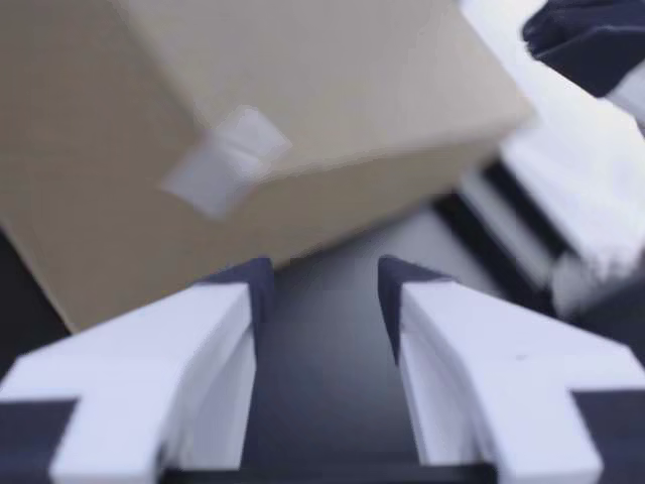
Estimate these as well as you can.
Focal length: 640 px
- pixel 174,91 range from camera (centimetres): 21.0
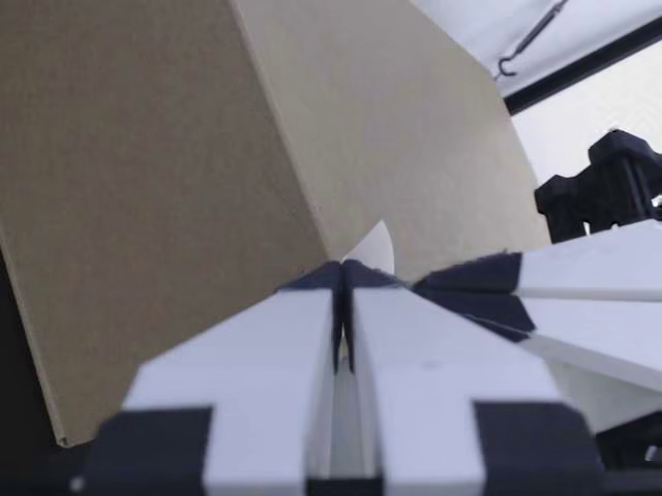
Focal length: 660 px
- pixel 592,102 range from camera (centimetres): 70.2
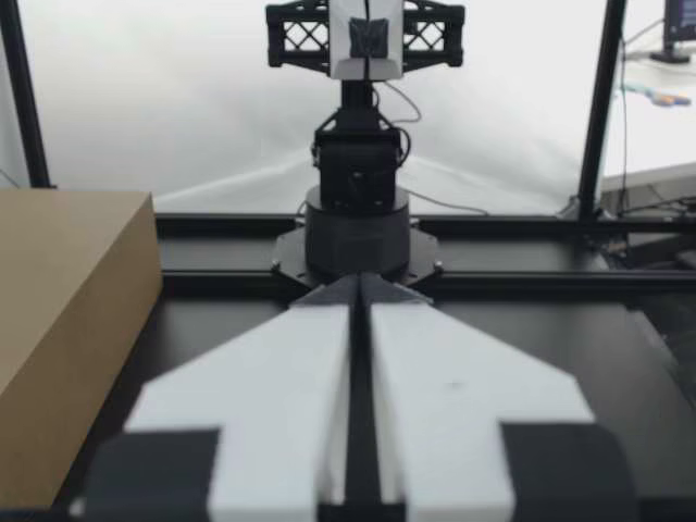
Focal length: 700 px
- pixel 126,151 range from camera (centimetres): 95.9
